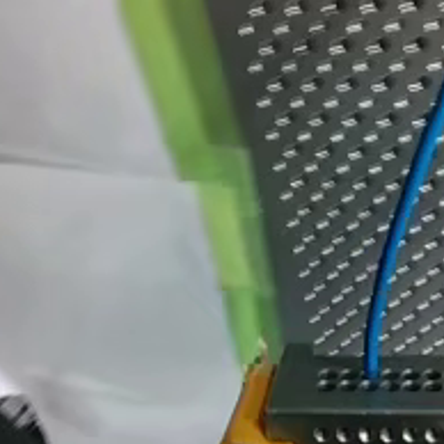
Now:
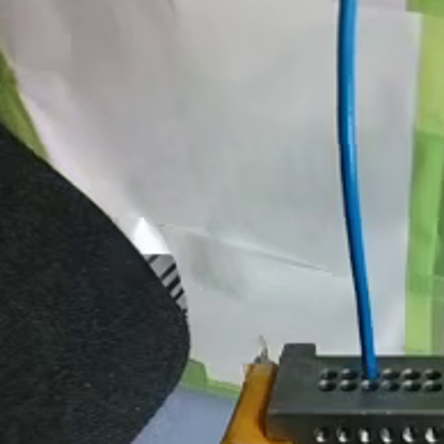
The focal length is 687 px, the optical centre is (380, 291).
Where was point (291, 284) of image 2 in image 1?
[143, 420]
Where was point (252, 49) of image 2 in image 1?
[53, 213]
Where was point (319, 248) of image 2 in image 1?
[161, 387]
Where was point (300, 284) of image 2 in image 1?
[151, 420]
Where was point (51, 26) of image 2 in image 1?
out of view
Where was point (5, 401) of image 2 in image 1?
out of view
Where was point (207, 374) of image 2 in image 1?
out of view
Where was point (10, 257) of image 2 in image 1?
out of view
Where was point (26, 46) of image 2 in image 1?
out of view
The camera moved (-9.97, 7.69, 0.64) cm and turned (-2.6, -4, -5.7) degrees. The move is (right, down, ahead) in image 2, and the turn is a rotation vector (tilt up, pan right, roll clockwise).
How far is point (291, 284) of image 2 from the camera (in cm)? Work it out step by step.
In image 1: (143, 420)
Lens distortion: small
With the camera's turn undone = (143, 420) rotated by (2.6, 4, 5.7) degrees = (187, 365)
Shift in x = 187 − 291 = -104 px
Pixels from centre = 187 − 380 = -193 px
Depth = (focal length × move right − pixels from centre × move ahead) / shift = (687 × (-9.97) − (-193) × 0.64) / (-104) = (-6849.39 − (-123.52)) / (-104) = -6725.87 / (-104) = 64.7 cm
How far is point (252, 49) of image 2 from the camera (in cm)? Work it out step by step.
In image 1: (53, 213)
Lens distortion: small
With the camera's turn undone = (53, 213) rotated by (2.6, 4, 5.7) degrees = (118, 155)
Shift in x = 118 − 252 = -134 px
Pixels from centre = 118 − 380 = -262 px
Depth = (focal length × move right − pixels from centre × move ahead) / shift = (687 × (-9.97) − (-262) × 0.64) / (-134) = (-6849.39 − (-167.68)) / (-134) = -6681.71 / (-134) = 49.9 cm
